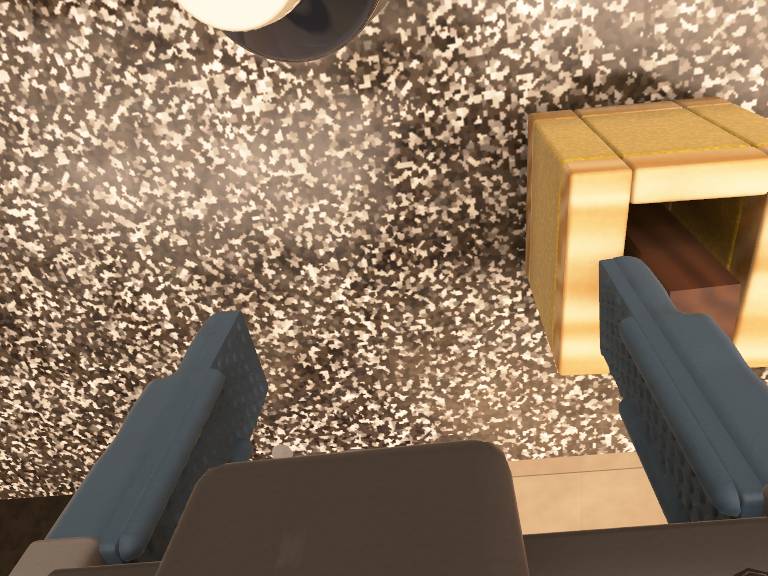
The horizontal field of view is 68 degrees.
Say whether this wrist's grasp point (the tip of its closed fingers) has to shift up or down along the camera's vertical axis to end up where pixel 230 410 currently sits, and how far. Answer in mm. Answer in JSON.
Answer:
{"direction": "down", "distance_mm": 19}

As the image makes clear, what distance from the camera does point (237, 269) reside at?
0.375 meters

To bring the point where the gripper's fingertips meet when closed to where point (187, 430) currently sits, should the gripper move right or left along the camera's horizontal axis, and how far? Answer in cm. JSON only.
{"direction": "left", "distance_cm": 5.0}

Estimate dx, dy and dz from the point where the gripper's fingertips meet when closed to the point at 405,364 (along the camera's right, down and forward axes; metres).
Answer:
(0.005, 0.043, 0.247)

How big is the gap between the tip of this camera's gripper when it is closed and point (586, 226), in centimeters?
11.0

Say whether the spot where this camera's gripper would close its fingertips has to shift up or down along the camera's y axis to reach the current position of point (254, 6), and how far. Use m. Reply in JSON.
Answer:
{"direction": "up", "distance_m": 0.076}

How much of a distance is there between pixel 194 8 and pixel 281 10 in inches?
0.80

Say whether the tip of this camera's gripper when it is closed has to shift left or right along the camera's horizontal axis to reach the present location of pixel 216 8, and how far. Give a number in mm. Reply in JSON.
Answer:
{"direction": "left", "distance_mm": 49}

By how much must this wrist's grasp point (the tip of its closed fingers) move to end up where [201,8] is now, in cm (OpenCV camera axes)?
(-5.3, -7.6, -2.4)

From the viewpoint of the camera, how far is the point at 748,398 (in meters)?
0.093

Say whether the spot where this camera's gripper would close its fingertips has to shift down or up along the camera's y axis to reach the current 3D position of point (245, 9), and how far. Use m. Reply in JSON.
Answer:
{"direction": "up", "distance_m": 0.076}

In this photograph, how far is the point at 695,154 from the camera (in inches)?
8.95

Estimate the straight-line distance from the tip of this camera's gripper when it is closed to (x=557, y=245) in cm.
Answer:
12.5

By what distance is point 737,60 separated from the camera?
295 millimetres

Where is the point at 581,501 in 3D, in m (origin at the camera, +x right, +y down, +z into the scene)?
(0.578, 0.625, 1.671)

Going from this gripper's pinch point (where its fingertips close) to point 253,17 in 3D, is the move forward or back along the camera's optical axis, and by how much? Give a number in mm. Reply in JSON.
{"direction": "back", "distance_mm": 24}

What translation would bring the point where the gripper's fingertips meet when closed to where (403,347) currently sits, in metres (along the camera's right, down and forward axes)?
(0.004, 0.030, 0.240)

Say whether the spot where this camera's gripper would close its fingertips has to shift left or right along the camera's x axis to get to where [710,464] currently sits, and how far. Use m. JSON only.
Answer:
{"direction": "right", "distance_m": 0.039}
